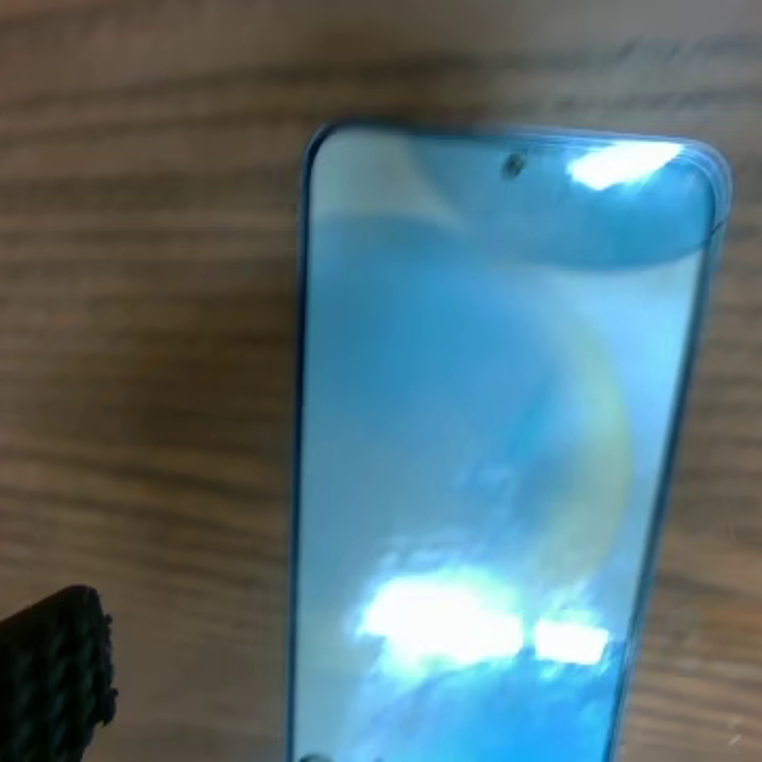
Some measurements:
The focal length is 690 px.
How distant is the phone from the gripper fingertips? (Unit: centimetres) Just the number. 6.8
